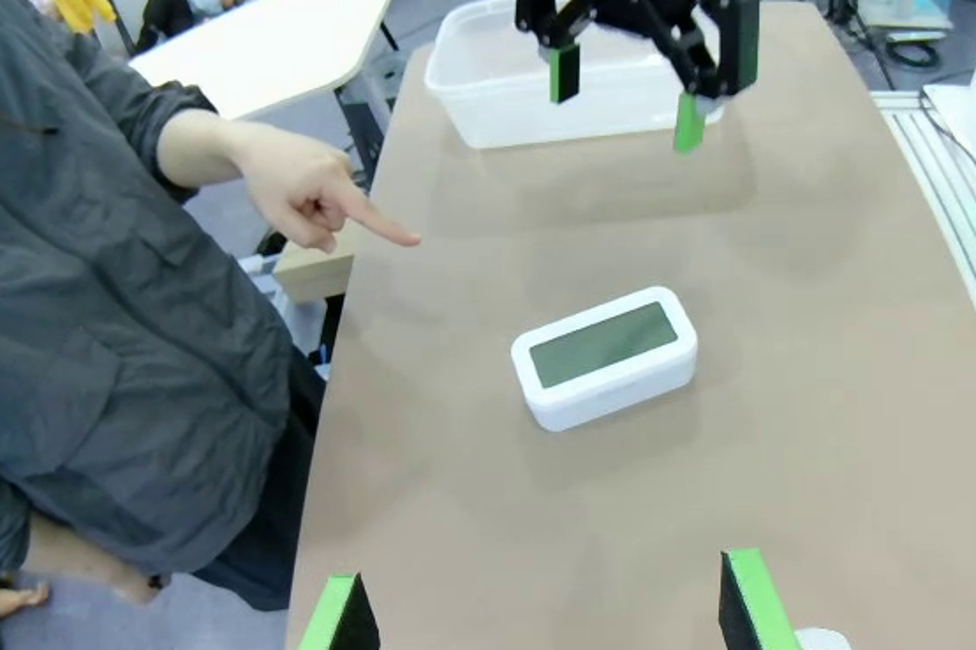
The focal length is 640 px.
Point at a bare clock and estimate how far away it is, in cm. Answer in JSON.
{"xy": [605, 353], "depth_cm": 47.7}
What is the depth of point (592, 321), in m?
0.492
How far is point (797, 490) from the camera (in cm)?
44.1
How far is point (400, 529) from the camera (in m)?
0.490
